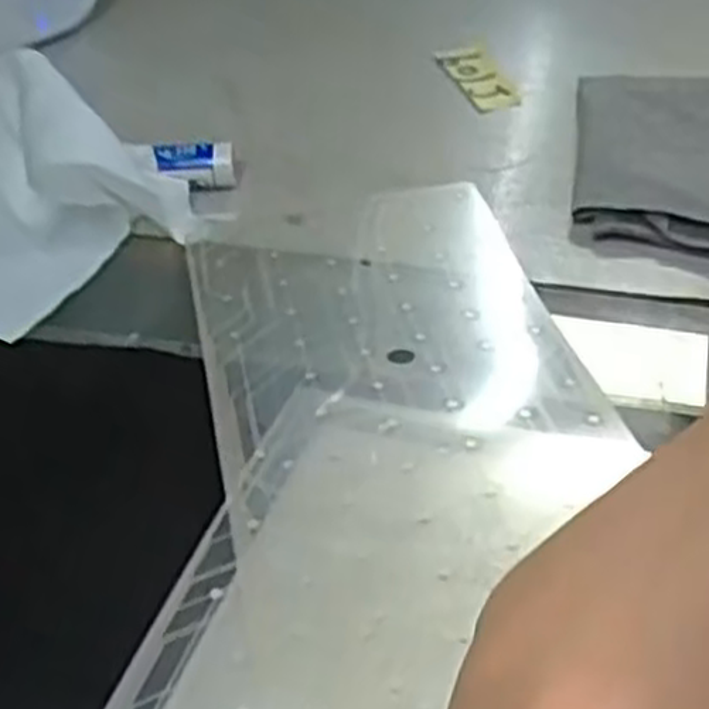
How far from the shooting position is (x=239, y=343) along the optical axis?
0.332 metres

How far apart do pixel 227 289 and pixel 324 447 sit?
9.4 centimetres

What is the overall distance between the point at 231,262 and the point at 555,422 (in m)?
0.136

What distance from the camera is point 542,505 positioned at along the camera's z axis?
26.0 cm

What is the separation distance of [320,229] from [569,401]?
0.428 ft

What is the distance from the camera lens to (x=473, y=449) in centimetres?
28.4

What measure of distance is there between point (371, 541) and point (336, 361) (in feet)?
0.253

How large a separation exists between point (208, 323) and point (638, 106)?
0.211 meters

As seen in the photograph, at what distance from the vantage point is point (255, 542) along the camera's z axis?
0.856 feet

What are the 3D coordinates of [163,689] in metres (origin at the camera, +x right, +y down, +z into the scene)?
(-0.042, 0.074, 0.230)

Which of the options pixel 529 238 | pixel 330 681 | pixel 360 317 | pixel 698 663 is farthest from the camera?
pixel 529 238

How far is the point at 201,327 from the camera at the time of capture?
1.126 ft

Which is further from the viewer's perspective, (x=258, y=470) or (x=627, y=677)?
(x=258, y=470)

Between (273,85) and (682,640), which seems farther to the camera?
(273,85)

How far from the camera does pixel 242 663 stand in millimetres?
234

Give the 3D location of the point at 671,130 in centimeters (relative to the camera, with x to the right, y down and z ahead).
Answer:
(12.8, -9.0, 42.9)

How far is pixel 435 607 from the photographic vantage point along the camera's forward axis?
24.2cm

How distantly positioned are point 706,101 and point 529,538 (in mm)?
263

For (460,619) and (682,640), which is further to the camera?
(460,619)

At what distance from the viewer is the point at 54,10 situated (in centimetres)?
50.7

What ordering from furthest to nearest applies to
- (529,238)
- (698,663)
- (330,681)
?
(529,238) → (330,681) → (698,663)

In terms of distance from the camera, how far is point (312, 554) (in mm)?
256

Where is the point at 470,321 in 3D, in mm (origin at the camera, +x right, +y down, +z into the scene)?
(38, -10, 343)
